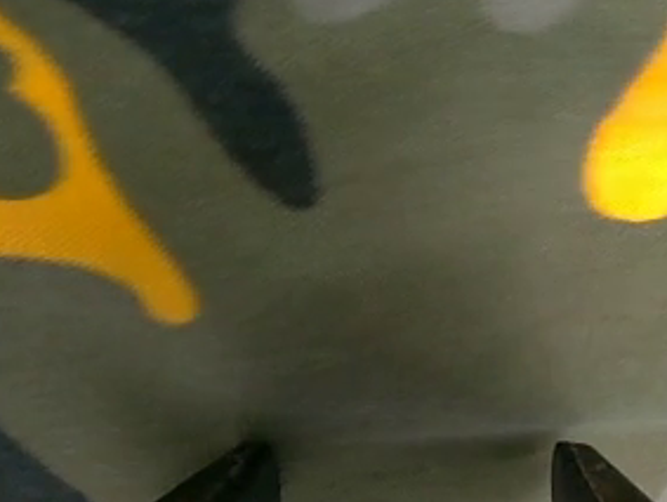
Pixel [48, 154] lies at roughly 10.6 cm from the camera.
Relative to the camera, pixel [437, 470] sits at a depth of 14.9 cm.
From where the picture was taken, pixel [425, 496] is about 15.3 cm away.
The distance from the camera to pixel [220, 305] is 12.2 cm.
The Euclidean distance from pixel [220, 305] to pixel [48, 154] measures 2.9 cm.
The distance from pixel [460, 267] to pixel [437, 470] is 4.5 cm.
